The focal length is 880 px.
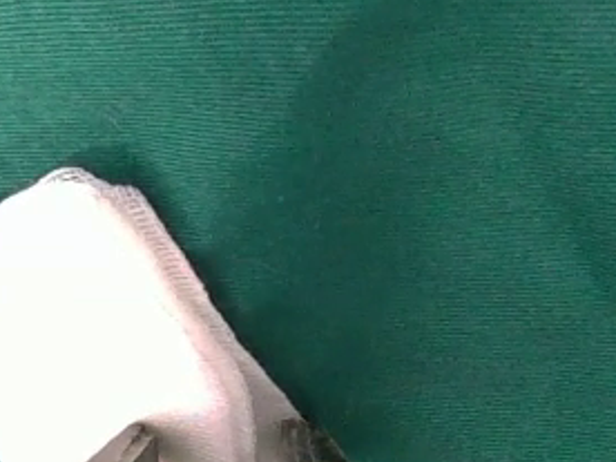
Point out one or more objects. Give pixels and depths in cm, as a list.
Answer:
- white gauze square [41,322]: 13.4 cm
- cloth [543,54]: 9.9 cm

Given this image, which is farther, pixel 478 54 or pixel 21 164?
pixel 21 164

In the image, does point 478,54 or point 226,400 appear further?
point 226,400

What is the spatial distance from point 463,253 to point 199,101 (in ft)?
0.129

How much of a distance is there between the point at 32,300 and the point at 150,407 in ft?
0.085

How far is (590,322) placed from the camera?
0.117m

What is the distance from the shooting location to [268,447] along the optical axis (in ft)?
0.464

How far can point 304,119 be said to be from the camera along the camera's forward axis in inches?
4.36

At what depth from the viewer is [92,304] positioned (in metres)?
0.130

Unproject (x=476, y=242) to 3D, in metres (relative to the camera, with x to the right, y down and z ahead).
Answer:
(0.022, 0.002, 0.115)

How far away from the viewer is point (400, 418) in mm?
136

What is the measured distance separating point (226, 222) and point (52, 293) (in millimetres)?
30

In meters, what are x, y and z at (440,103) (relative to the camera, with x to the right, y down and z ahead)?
(0.015, -0.015, 0.105)

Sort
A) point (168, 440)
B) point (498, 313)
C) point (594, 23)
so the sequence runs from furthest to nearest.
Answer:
point (168, 440), point (498, 313), point (594, 23)

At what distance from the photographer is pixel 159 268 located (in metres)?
0.125

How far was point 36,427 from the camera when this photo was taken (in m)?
0.149

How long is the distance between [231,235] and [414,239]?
0.084ft

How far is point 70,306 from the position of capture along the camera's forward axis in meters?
0.131
